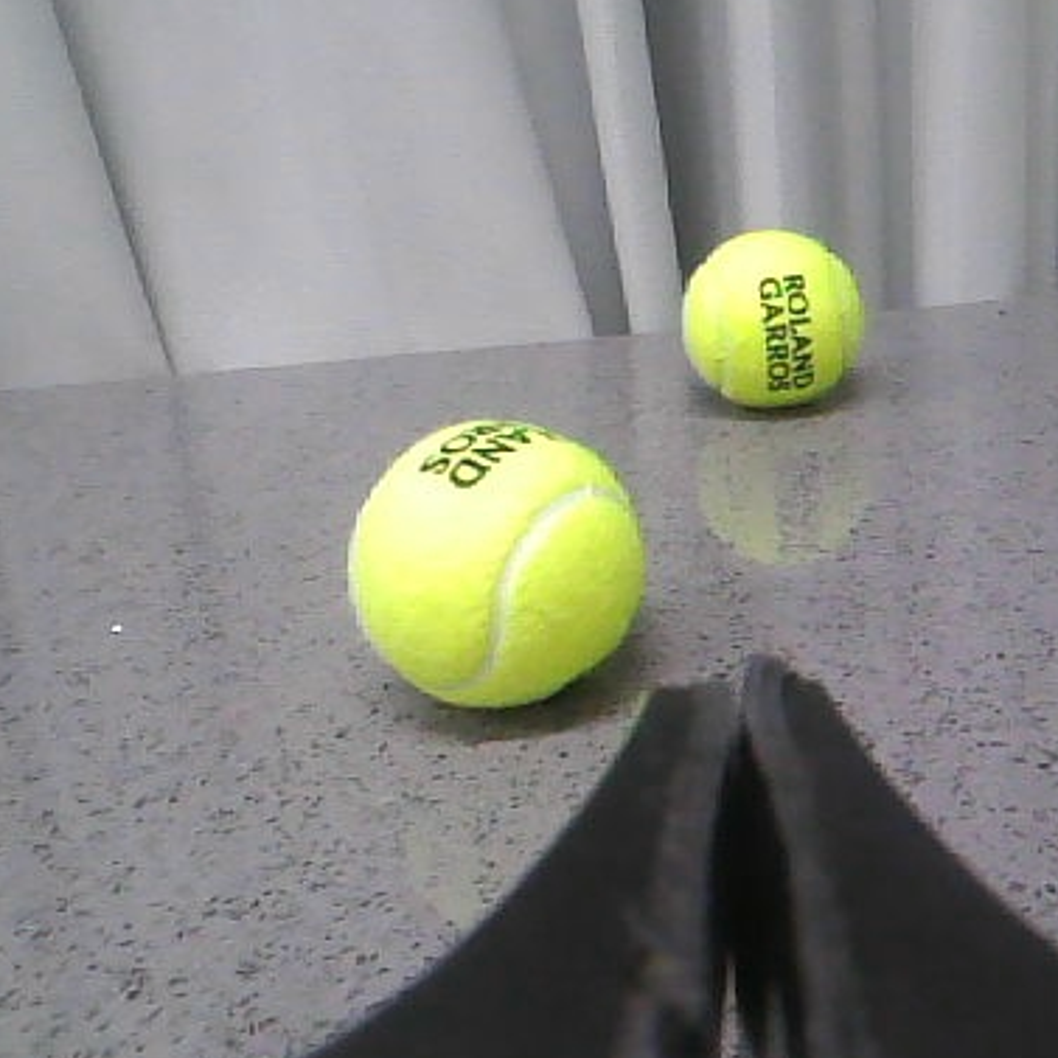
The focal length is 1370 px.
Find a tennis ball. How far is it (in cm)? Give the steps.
Position in the image: (495, 543)
Endpoints: (349, 564), (644, 564)
Size in the image = 644 - 349 = 295 px
Actual size ~ 6.8 cm
Distance = focal length * actual size / size in the image = 1370 * 6.8 / 295 = 31.6 cm
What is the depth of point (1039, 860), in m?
0.263
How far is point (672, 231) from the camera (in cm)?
66.3
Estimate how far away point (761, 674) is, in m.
0.121
